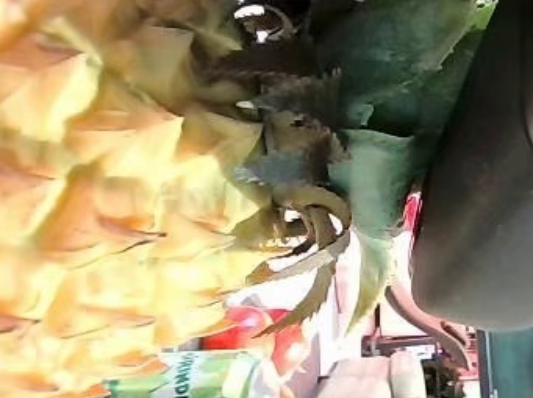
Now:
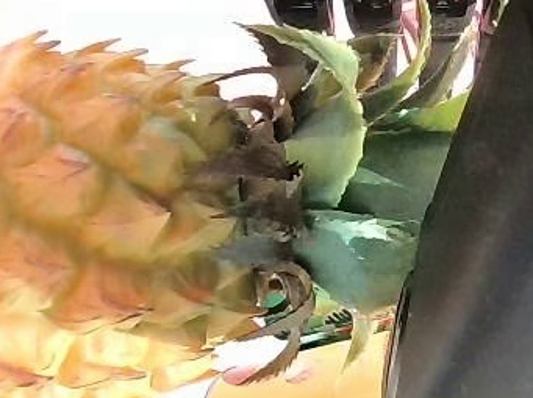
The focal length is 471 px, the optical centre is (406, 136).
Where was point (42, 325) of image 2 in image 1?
moved
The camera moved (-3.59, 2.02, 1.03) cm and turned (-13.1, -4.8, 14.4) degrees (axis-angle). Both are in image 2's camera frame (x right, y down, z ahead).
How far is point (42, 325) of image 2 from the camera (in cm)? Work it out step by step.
Match in image 1: it moved, so can't triangulate
Estimated depth ≈ 9.1 cm
